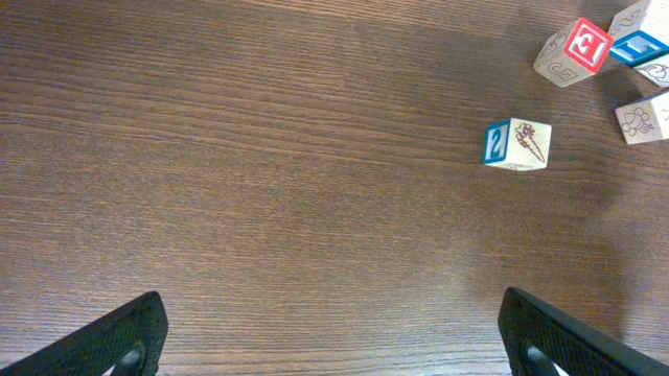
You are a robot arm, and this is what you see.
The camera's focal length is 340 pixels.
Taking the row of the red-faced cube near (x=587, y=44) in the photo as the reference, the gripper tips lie below it.
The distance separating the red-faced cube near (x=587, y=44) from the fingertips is 26.4 cm.
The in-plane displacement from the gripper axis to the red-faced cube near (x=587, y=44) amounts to 17.8 cm right and 6.0 cm up.
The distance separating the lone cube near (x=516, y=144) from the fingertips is 19.1 cm.
